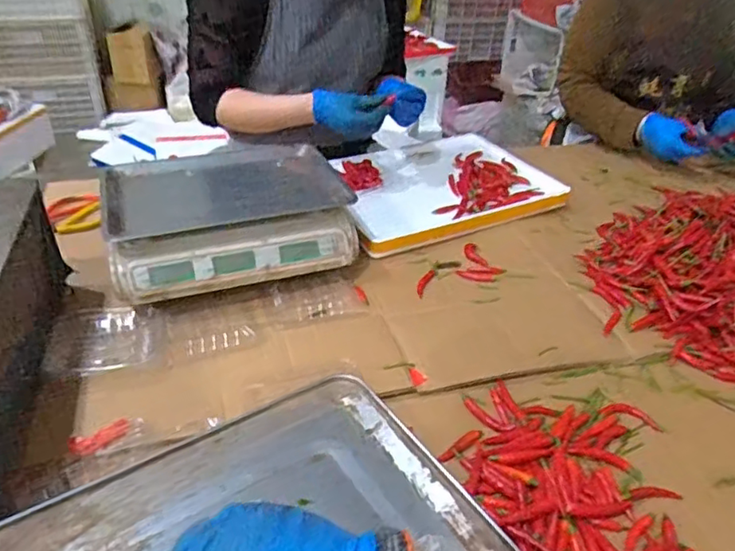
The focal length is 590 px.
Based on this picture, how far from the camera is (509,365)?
0.72m

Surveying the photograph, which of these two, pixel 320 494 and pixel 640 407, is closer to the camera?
pixel 320 494

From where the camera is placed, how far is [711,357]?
2.412 feet

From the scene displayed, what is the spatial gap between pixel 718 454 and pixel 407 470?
1.217 ft

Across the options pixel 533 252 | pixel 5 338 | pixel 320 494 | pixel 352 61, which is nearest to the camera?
pixel 320 494

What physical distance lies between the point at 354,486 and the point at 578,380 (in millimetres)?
352

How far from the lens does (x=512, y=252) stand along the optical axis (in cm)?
95.4

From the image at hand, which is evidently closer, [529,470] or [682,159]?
[529,470]

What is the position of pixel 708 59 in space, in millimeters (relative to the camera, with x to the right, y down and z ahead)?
(723, -459, 1257)

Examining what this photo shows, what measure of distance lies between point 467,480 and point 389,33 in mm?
890

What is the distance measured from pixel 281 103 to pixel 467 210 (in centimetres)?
37.0

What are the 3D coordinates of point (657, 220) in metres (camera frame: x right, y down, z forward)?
(0.458, -0.088, 0.936)

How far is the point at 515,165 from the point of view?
112.4cm

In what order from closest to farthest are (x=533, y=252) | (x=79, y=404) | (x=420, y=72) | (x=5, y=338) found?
(x=5, y=338) < (x=79, y=404) < (x=533, y=252) < (x=420, y=72)

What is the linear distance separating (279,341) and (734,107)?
3.441 feet

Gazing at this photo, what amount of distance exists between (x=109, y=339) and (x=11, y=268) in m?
0.15

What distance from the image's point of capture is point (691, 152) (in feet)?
3.83

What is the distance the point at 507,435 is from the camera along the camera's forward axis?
25.06 inches

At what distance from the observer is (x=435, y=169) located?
43.61 inches

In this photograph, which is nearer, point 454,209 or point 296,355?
point 296,355

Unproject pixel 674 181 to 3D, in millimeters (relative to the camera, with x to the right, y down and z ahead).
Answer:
(602, -183, 1159)

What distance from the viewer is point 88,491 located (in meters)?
0.44

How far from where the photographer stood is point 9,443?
21.26 inches
